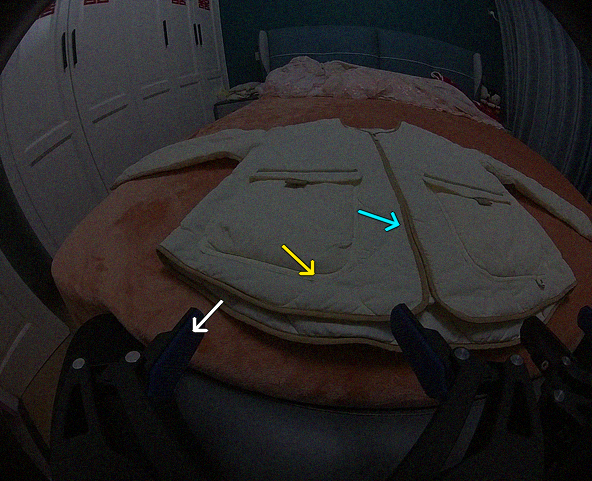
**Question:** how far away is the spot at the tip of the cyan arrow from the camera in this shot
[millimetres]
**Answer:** Approximately 217 mm.

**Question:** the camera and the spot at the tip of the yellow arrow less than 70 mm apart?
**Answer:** no

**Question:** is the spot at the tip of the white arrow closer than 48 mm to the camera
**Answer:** no

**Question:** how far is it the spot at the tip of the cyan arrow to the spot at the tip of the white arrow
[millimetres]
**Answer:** Around 203 mm.

